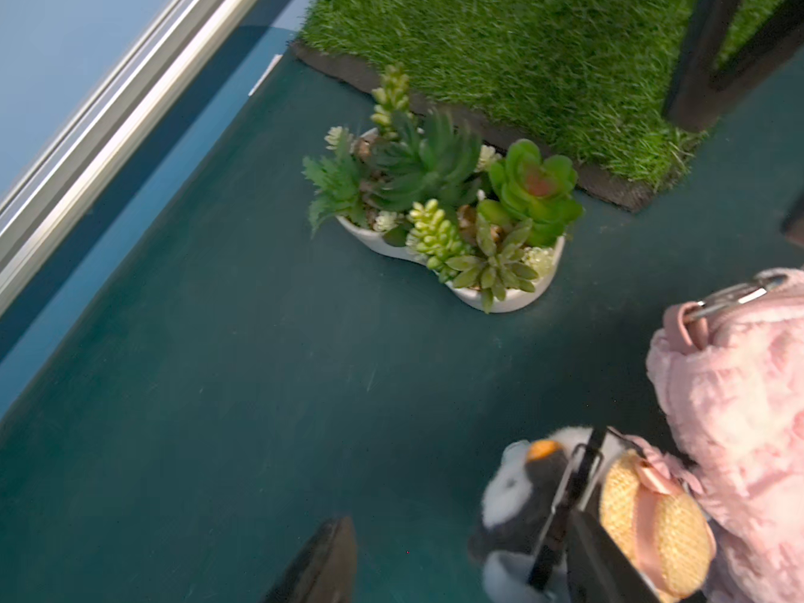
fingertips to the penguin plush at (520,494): 5 cm
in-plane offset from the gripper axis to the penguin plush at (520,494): 2 cm to the right; 3 cm down
